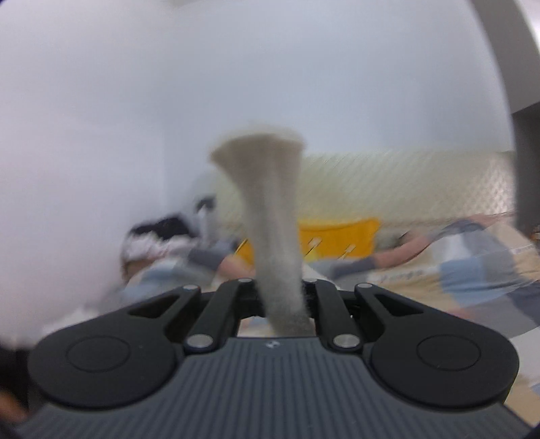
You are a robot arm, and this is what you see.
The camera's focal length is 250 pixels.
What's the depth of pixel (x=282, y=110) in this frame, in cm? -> The depth is 141.9 centimeters.
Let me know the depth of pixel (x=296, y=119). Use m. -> Approximately 1.400 meters.
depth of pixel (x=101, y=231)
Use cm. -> About 114.9 centimeters from the camera.
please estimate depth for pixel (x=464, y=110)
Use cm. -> I'd say 109.3 centimeters.
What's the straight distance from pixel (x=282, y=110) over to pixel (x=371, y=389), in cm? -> My estimate is 151.6 centimeters.
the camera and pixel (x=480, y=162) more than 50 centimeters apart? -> Yes
